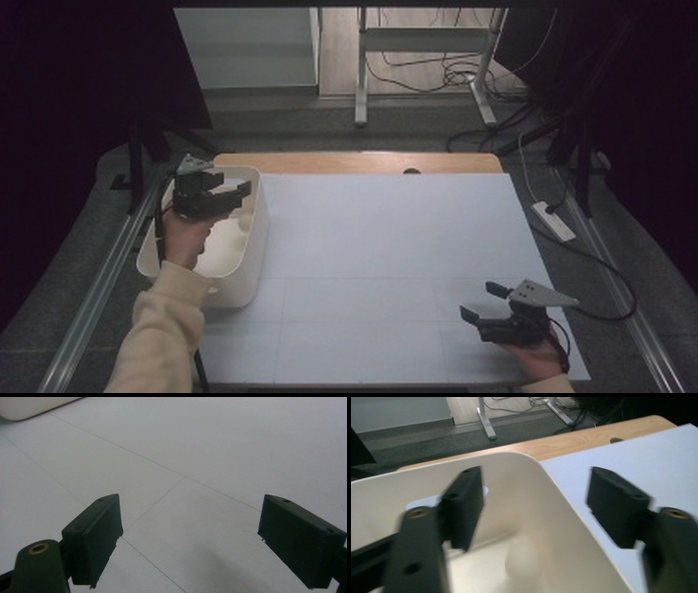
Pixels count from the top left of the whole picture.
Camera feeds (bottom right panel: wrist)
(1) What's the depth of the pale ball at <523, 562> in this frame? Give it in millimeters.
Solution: 241 mm
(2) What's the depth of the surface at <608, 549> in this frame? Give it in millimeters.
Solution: 266 mm
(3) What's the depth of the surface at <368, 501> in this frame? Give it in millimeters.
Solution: 152 mm
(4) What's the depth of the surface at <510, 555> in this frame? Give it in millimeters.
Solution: 251 mm
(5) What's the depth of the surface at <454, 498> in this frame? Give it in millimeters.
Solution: 78 mm
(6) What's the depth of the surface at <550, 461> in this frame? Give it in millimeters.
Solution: 390 mm
